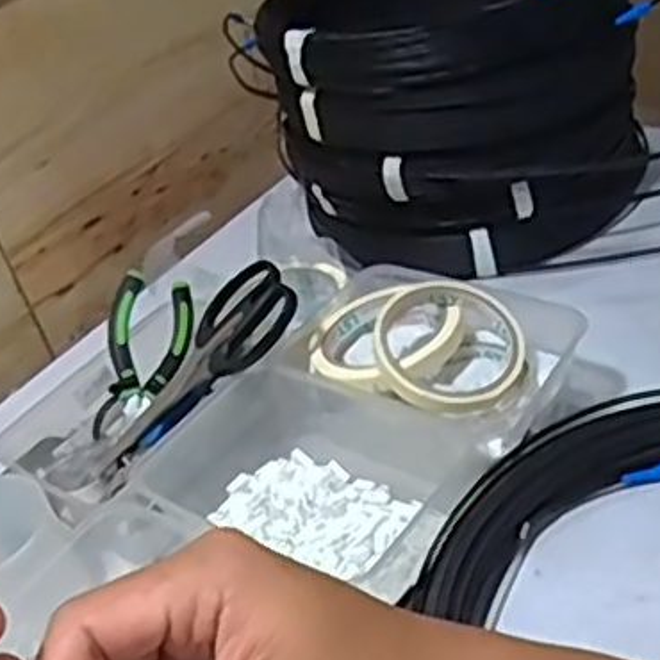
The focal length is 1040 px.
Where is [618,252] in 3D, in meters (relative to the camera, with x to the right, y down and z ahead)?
(0.216, -0.058, 0.766)

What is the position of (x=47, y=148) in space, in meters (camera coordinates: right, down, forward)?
(-0.255, -0.164, 0.951)

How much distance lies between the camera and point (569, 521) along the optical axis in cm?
57.5

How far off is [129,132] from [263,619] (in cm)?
79.8

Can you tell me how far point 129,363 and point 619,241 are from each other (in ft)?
1.22

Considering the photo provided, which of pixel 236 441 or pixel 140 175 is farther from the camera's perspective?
pixel 140 175

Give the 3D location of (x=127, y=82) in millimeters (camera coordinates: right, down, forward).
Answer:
(-194, -238, 1010)

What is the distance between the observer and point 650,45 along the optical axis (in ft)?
4.82

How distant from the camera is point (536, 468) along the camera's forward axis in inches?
22.83

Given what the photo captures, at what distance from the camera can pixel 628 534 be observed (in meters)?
0.56

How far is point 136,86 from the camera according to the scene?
3.333ft

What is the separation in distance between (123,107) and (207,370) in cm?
45.0

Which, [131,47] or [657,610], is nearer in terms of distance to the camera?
[657,610]

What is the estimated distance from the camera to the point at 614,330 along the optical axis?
69.2cm

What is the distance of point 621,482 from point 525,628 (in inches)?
4.15

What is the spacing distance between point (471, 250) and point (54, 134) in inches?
16.39

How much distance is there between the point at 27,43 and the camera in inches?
36.36

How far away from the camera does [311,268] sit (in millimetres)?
763

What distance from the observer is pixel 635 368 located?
67.0 centimetres

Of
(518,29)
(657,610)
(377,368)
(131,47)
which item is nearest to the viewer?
(657,610)

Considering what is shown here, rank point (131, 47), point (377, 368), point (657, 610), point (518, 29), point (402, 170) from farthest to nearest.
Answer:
point (131, 47), point (402, 170), point (518, 29), point (377, 368), point (657, 610)

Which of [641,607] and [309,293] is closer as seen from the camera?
[641,607]

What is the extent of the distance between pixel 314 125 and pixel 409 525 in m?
0.32
